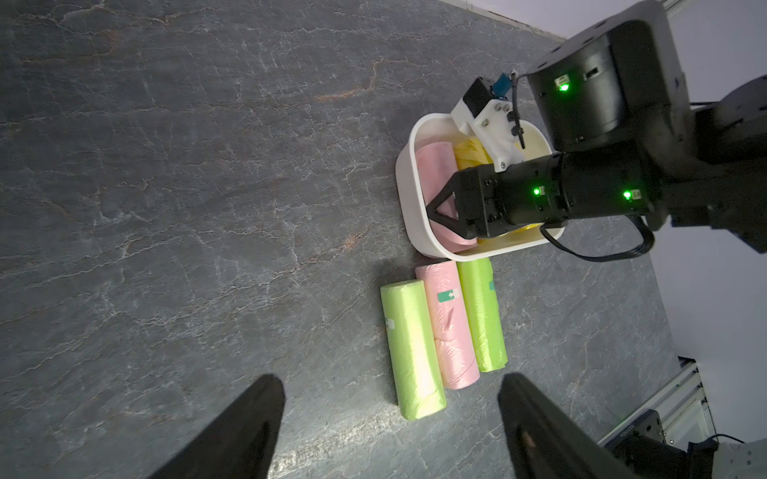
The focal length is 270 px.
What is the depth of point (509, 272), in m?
0.407
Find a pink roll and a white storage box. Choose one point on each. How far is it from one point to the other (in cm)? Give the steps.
Pink roll: at (456, 358), depth ≈ 29.4 cm
White storage box: at (435, 127), depth ≈ 31.6 cm
Difference across the image ≈ 24.5 cm
Depth difference = 31.6 - 29.4 = 2.2 cm
Straight-line distance = √(difference across the image² + depth difference²) = √(24.5² + 2.2²) = 24.6 cm
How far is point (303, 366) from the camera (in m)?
0.269
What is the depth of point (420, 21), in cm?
42.0
